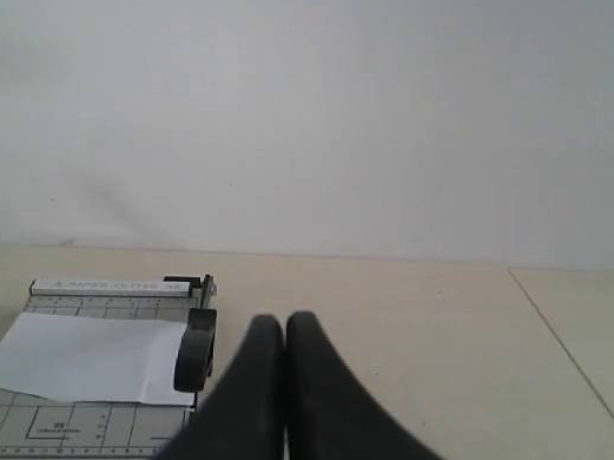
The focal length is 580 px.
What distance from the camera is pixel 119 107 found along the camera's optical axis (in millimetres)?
649

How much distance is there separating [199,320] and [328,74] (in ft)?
1.181

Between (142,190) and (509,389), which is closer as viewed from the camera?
(509,389)

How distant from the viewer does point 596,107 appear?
27.51 inches

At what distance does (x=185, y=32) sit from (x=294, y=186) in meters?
0.226

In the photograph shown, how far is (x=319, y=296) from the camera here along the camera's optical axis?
27.92 inches

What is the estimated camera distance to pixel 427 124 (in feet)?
2.272

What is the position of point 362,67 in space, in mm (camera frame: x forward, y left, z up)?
(649, -62, 183)

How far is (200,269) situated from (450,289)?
31.8cm

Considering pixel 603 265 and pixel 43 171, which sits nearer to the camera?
pixel 43 171

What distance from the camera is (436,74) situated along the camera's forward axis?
661mm

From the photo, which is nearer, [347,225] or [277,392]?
[277,392]

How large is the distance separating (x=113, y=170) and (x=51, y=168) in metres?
0.073

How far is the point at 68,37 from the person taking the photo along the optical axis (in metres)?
0.603

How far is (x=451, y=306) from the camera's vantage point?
719mm

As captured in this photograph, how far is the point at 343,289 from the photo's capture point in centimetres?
72.7

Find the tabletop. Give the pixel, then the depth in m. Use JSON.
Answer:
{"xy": [585, 365], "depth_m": 0.646}

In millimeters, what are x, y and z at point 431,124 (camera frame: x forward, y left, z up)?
(693, -148, 126)
